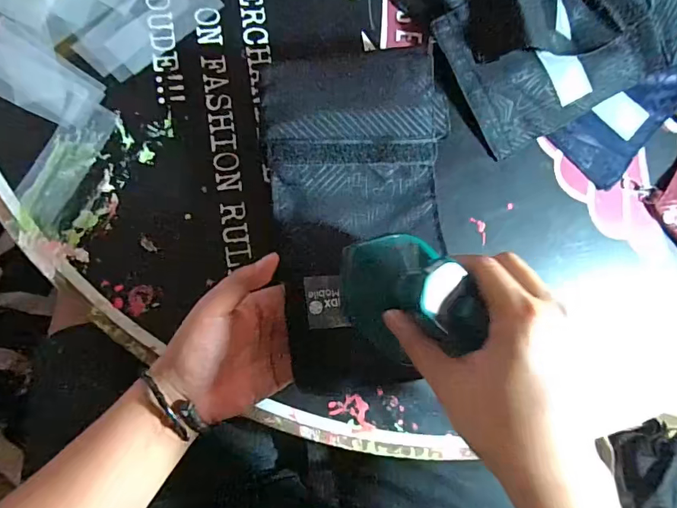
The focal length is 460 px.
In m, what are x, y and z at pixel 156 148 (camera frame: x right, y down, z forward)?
(-0.159, -0.092, 0.408)

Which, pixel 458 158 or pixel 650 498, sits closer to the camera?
pixel 458 158

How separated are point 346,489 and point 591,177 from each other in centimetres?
37.7

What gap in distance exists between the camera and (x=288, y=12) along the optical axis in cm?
43.0

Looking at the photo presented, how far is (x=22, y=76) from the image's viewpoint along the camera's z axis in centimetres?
40.1

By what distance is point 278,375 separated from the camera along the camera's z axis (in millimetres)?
372

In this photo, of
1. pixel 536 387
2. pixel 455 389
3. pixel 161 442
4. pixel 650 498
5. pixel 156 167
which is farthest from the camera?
pixel 650 498

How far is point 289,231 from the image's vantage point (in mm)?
366

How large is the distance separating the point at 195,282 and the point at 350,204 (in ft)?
0.49

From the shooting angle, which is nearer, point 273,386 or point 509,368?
point 509,368

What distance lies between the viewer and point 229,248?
40.5cm

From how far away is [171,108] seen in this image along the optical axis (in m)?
0.41

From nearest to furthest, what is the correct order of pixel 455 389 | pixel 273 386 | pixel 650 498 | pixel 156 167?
pixel 455 389
pixel 273 386
pixel 156 167
pixel 650 498

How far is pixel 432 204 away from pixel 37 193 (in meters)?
0.33

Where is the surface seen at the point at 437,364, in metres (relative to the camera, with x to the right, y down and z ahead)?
(0.061, 0.067, 0.276)

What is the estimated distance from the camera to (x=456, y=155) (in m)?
0.43

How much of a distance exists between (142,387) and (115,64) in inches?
10.93

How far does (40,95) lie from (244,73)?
172mm

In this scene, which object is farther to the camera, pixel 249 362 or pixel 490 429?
pixel 249 362

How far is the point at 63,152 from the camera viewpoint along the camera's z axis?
1.306 ft

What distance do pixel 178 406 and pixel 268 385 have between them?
7.1cm

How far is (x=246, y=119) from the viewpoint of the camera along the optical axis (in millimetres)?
418

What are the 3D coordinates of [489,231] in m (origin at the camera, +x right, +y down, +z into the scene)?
(0.144, -0.022, 0.428)
